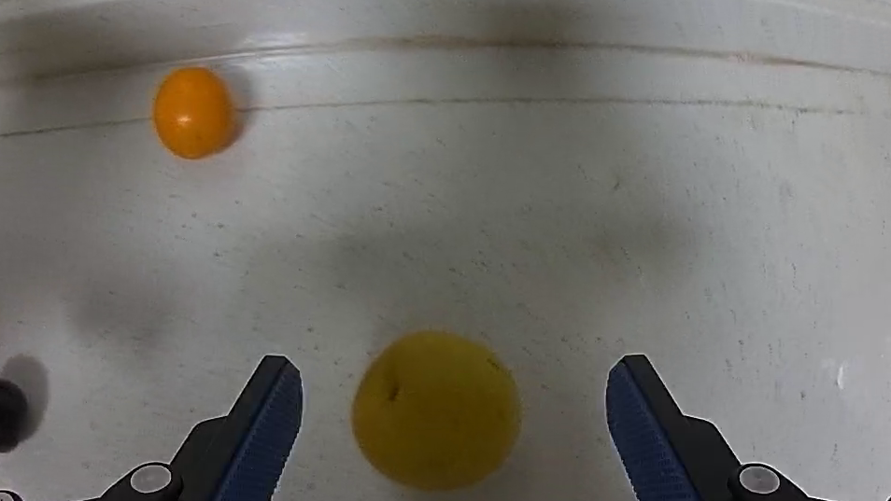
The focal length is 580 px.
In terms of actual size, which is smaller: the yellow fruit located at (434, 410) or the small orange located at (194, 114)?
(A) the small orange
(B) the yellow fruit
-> (A)
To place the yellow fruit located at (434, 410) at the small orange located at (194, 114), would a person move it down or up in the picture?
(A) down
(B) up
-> (B)
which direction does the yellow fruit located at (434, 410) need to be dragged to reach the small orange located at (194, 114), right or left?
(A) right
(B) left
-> (B)
